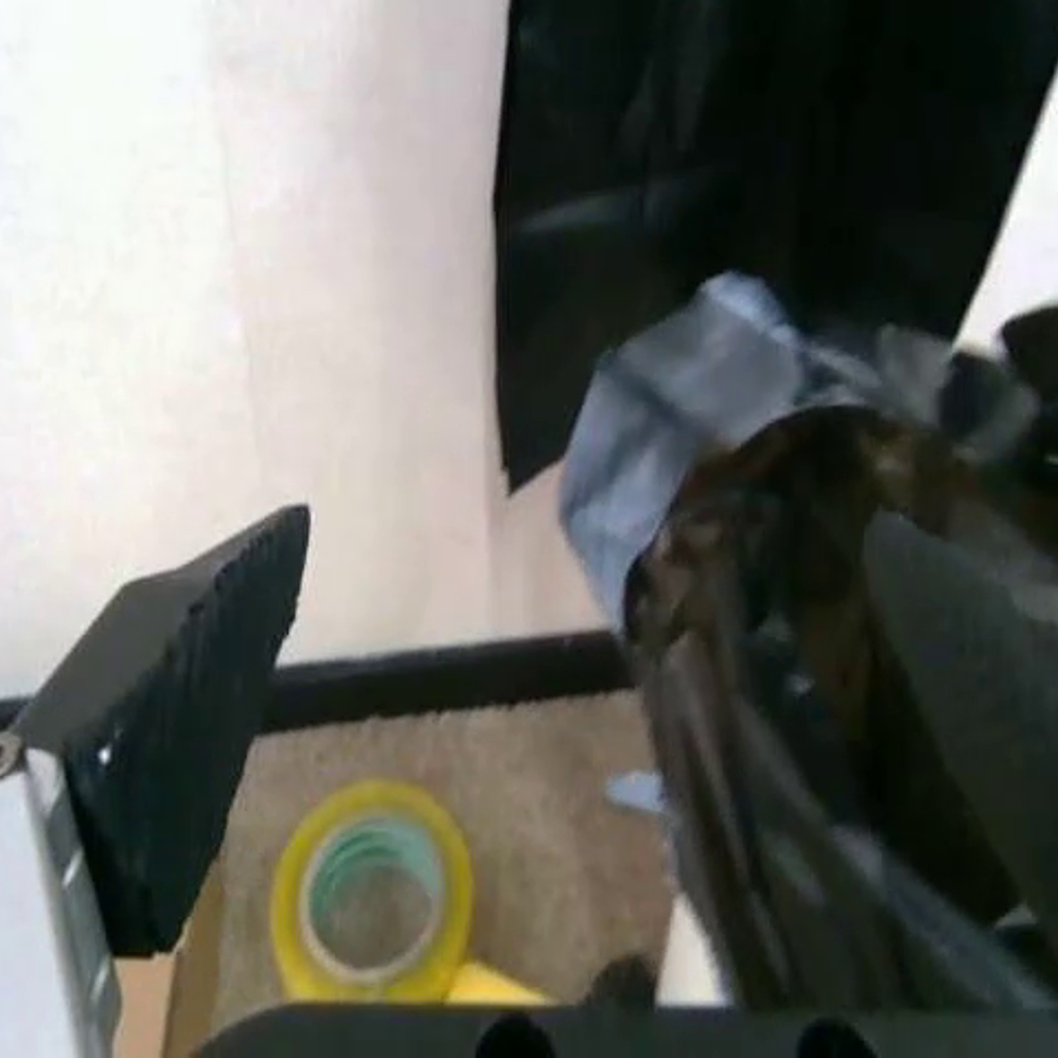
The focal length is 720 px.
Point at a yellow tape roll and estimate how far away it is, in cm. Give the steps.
Pixel: (404, 810)
Edge pixels: (274, 888), (473, 893)
Apparent size = √((473 - 274)² + (893 - 888)²) = 199 px
Physical size ≈ 12.0 cm
Distance = focal length × physical size / apparent size = 720 × 12.0 / 199 = 43.4 cm
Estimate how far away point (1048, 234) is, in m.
0.475
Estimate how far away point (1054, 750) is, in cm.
8.2
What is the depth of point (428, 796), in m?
0.481
